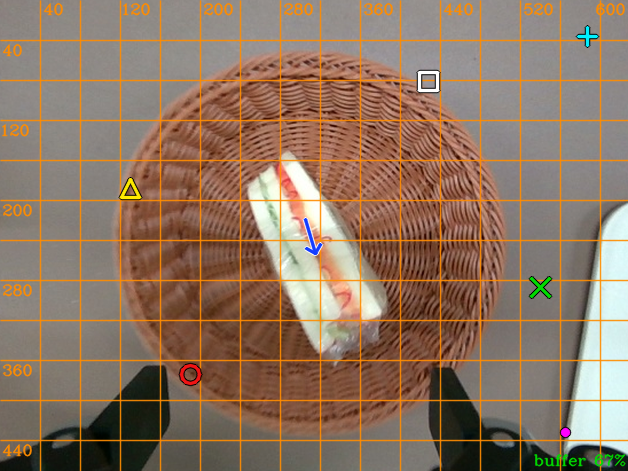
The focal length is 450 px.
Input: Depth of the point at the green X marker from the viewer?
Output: 0.381 metres
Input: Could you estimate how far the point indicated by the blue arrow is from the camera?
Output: 0.287 metres
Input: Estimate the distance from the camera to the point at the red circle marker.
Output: 0.357 metres
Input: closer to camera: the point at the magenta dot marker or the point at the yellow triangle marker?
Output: the point at the yellow triangle marker
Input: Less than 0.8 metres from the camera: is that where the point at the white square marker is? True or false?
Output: true
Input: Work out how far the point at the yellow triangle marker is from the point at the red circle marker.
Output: 0.151 metres
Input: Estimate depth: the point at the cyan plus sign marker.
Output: 0.344 metres
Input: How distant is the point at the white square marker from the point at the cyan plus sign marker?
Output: 0.132 metres
